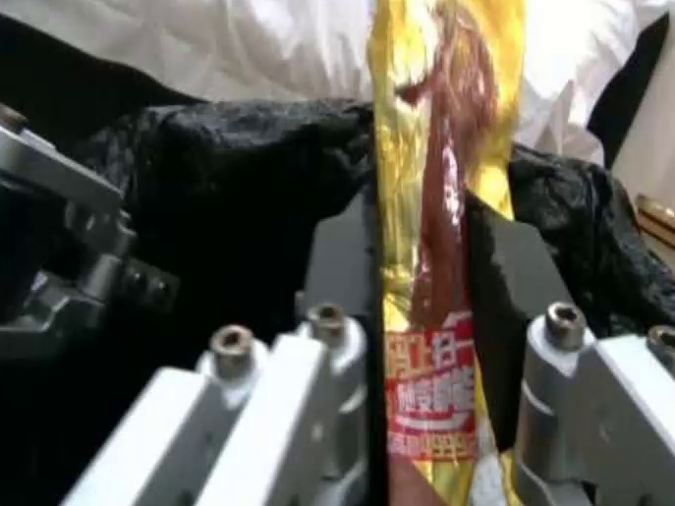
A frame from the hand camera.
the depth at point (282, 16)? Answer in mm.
The z-distance from the camera to point (282, 16) is 554 mm.
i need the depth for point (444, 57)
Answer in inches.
In this image, the depth of point (444, 57) is roughly 4.5 in.
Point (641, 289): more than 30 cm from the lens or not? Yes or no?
no
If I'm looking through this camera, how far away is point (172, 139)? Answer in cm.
The z-distance from the camera to point (172, 139) is 17.0 cm.
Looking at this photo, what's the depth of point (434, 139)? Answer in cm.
Point (434, 139) sits 11.0 cm from the camera.
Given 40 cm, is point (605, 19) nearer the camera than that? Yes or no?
no
